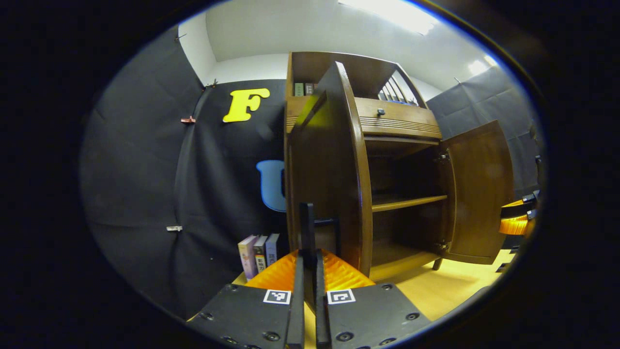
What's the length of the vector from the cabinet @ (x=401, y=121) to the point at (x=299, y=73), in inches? 25.2 in
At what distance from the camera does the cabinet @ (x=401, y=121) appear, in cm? 42.2 cm
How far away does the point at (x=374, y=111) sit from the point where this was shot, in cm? 42.8 cm
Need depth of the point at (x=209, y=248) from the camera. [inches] 27.0 in
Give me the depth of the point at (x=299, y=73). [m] 0.692 m
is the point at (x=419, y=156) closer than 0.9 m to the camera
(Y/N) Y
